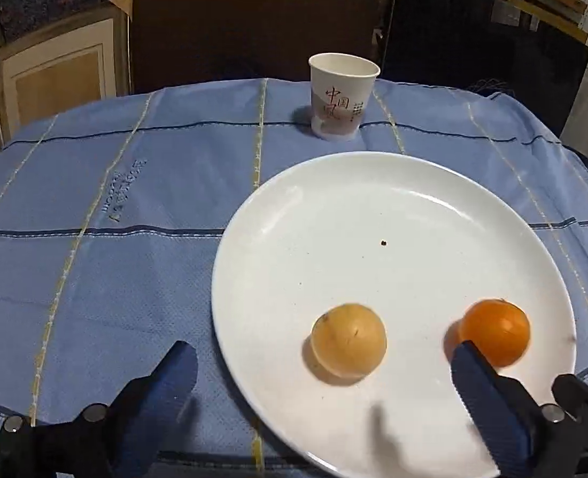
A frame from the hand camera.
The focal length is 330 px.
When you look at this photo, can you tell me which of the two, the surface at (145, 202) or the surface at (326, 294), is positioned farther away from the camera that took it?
the surface at (145, 202)
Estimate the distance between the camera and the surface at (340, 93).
29.3 cm
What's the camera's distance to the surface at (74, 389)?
16.1 cm
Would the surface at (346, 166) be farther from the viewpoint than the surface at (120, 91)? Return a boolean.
false
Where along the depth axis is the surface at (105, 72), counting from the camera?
86.2 cm
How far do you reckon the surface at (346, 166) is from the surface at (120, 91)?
100.6 cm
